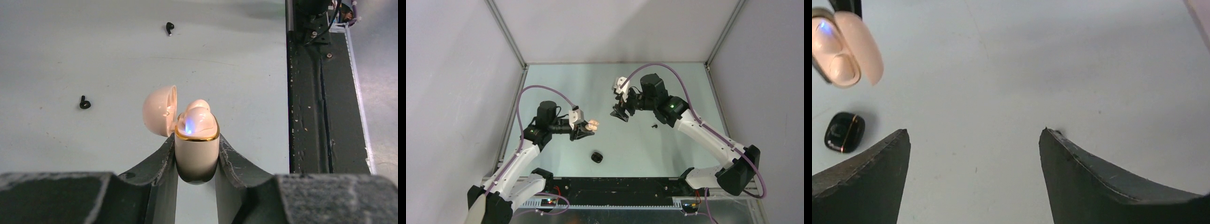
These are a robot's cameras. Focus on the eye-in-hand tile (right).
Query: Quick one: fingertip distance to the case near (845, 132)? Measure in cm.
Result: The gap from the gripper tips to the case near (845, 132) is around 28.0 centimetres.
